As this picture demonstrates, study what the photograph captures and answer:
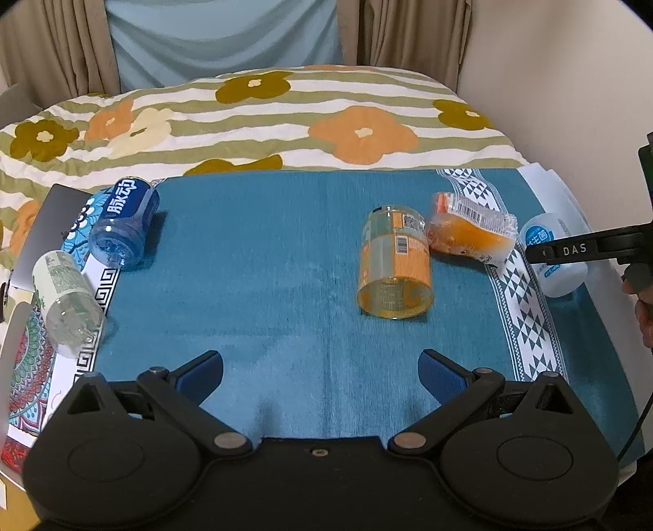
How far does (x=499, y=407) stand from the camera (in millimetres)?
84

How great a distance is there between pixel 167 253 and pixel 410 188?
290 millimetres

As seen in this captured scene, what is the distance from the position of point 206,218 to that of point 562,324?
410 mm

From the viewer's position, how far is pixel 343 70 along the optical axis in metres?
0.95

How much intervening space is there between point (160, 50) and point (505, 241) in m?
1.65

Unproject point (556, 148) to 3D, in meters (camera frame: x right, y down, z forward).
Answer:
(0.737, -0.420, 0.662)

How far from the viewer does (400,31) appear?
0.98 metres

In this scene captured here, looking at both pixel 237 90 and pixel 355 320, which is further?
pixel 237 90

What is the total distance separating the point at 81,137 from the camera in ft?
2.62

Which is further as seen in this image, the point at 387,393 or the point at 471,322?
the point at 471,322

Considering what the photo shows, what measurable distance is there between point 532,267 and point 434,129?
0.64 metres

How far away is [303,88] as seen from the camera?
0.85 meters

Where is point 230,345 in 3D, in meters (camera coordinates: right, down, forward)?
(-0.075, 0.052, 0.244)

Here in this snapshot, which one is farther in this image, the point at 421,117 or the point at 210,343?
the point at 421,117

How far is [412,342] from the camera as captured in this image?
0.24m

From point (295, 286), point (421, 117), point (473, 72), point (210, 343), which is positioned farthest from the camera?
point (473, 72)

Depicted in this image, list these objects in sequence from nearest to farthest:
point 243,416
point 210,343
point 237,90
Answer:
point 243,416, point 210,343, point 237,90

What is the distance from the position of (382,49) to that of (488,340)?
139.3 cm

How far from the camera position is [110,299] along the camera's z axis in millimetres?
266

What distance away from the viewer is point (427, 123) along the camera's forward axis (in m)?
0.77

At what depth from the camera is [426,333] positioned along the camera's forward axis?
0.25 m

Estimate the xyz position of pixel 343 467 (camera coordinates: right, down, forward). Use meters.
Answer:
(0.005, 0.037, 0.054)

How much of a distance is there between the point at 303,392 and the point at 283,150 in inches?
24.63
